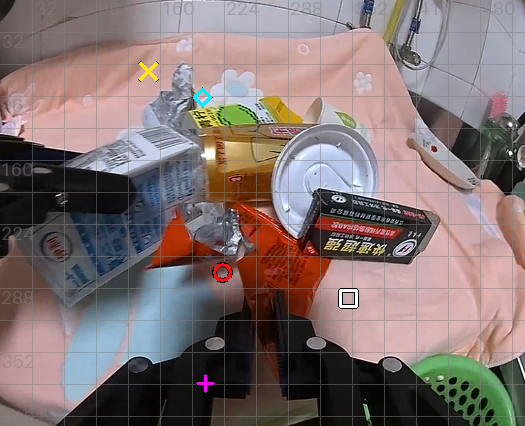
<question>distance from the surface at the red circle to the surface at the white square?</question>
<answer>8.9cm</answer>
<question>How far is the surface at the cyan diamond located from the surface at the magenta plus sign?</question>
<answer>47.4cm</answer>
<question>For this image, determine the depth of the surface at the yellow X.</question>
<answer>38.0cm</answer>
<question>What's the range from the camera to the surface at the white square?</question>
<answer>15.7cm</answer>
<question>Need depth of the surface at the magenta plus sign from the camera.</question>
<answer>5.6cm</answer>
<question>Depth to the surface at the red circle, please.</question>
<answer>16.1cm</answer>
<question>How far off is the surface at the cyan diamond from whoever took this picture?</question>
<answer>43.1cm</answer>
